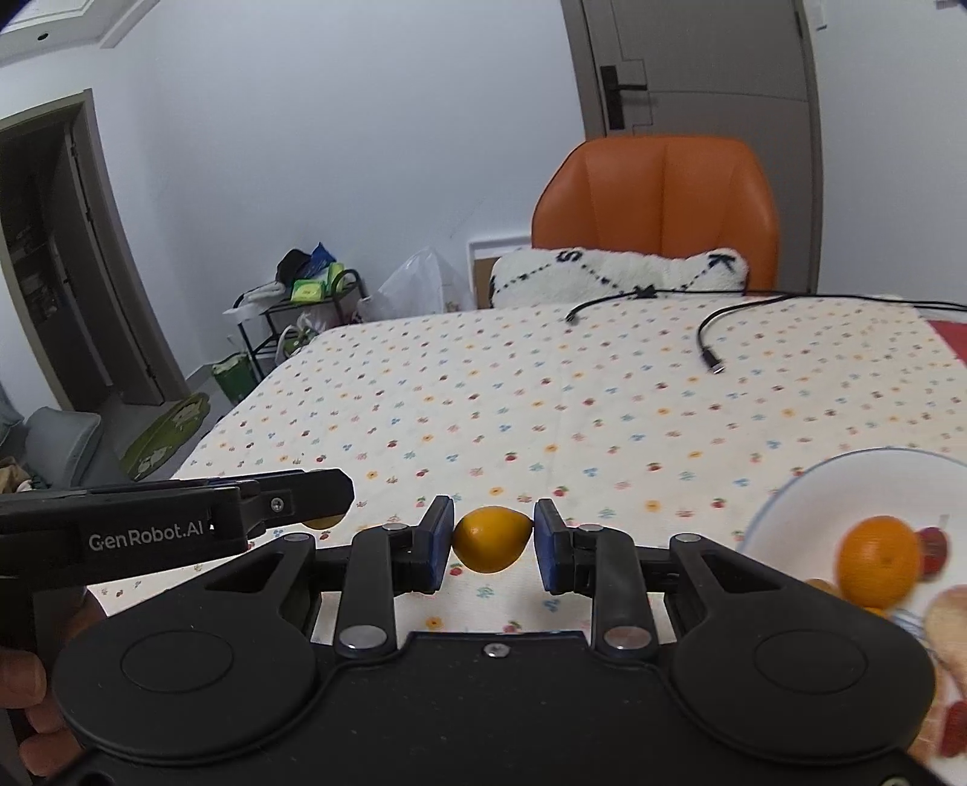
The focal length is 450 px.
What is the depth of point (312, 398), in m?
0.398
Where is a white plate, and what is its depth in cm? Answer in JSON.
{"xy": [797, 533], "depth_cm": 15.7}
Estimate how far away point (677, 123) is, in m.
1.243
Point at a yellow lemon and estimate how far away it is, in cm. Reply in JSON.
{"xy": [491, 535], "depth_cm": 12.4}
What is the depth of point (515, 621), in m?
0.186
